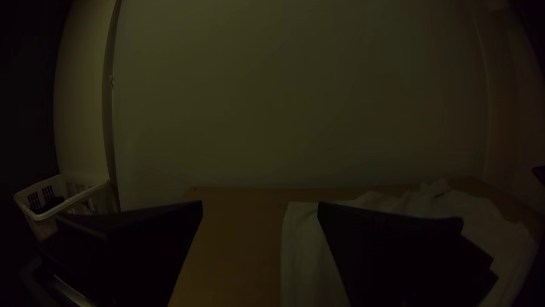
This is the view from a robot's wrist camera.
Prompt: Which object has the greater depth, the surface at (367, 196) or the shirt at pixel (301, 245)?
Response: the surface at (367, 196)

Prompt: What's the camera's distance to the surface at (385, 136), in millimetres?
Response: about 540 millimetres

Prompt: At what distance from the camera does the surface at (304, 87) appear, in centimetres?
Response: about 51.8 centimetres

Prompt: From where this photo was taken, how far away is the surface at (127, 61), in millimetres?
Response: about 504 millimetres

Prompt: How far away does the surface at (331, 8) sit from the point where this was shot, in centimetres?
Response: about 44.7 centimetres

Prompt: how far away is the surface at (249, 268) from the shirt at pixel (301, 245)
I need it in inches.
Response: about 3.6 inches

